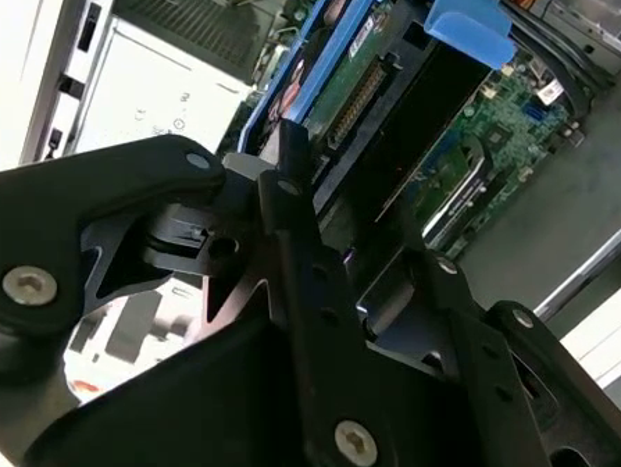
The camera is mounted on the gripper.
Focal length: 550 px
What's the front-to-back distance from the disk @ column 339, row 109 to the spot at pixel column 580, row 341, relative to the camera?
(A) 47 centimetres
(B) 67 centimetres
(A)
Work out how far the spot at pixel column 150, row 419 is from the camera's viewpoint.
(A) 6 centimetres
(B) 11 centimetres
(A)
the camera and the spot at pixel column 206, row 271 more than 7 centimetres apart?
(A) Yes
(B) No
(A)
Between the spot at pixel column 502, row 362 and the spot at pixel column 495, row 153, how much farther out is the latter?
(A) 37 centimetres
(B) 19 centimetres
(A)
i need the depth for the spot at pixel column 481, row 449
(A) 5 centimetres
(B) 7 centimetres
(B)
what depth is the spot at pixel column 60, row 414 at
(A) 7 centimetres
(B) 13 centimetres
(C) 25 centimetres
(A)
